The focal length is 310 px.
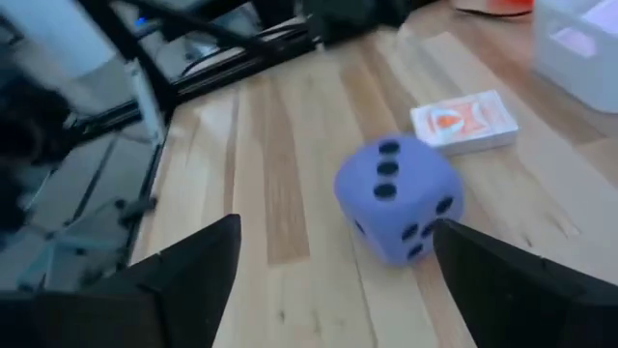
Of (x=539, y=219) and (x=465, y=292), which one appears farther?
(x=539, y=219)

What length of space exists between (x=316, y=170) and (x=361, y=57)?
9.36 inches

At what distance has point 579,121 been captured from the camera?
303 mm

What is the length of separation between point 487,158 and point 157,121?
514 mm

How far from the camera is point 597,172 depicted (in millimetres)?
267

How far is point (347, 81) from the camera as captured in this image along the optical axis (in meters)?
0.479

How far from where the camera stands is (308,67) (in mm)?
548

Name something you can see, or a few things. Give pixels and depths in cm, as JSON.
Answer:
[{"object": "die", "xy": [396, 193], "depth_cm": 22.9}]

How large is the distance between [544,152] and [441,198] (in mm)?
149

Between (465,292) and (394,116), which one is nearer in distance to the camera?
(465,292)

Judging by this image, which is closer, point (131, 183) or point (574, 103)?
point (574, 103)

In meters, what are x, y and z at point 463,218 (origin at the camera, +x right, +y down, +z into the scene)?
(0.139, 0.039, 0.281)

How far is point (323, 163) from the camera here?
0.385 metres

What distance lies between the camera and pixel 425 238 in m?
0.249

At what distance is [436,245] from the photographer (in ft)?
0.348

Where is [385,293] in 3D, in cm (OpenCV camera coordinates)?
(6.5, 9.9, 26.4)

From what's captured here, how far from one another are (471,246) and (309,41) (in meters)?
0.555

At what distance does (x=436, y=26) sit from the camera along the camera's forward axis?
1.616 ft
